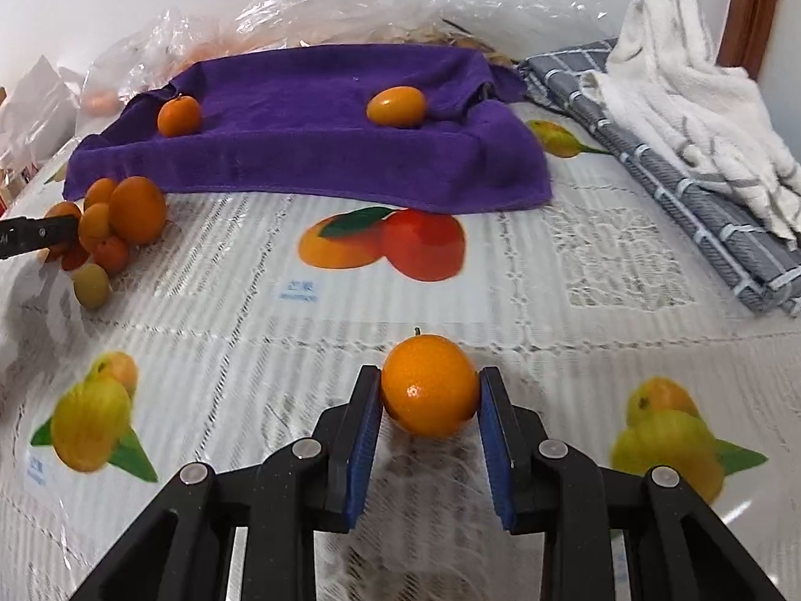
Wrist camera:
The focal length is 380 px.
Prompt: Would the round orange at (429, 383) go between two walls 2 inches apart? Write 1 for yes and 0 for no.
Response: 1

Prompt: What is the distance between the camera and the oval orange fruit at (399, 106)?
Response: about 9.4 inches

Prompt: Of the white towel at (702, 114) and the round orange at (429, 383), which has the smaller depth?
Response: the round orange

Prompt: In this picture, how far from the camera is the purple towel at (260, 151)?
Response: about 7.7 inches

